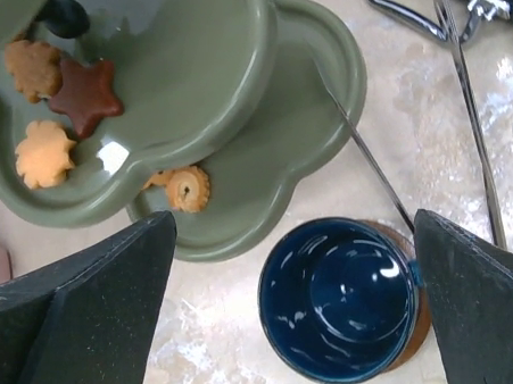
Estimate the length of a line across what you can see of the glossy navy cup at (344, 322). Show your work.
Real size ≈ 8.8 cm
Endpoints: (329, 217), (354, 383)
Size in pixels = √((354 - 329)² + (383 - 217)²) = 168 px
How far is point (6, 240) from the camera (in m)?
0.458
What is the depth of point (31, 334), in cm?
7.1
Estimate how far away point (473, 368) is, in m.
0.101
